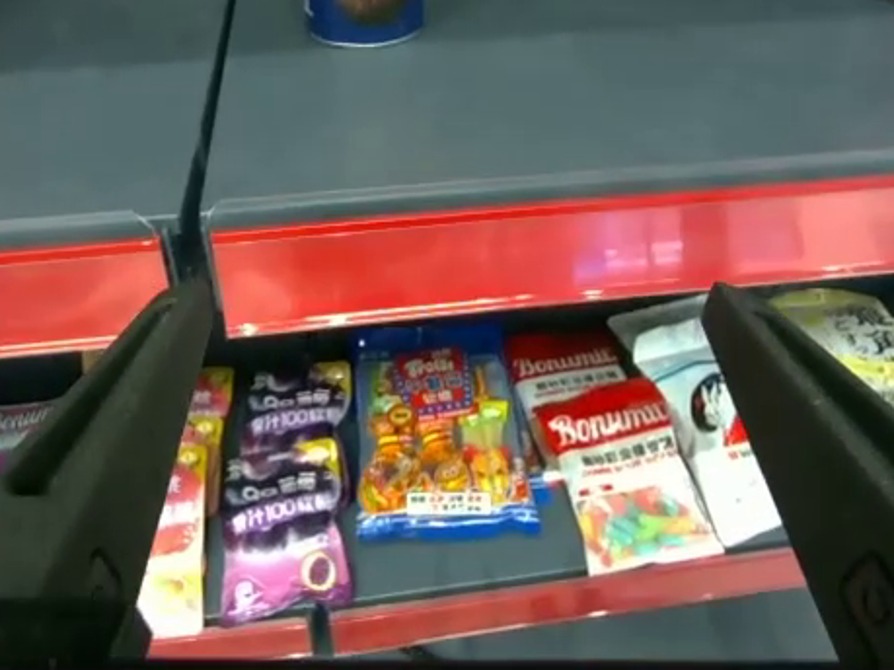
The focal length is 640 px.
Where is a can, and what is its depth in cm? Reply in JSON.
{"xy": [361, 0], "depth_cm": 31.9}
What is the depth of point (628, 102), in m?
0.287
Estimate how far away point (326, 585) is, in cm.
53.5
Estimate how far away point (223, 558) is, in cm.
55.6
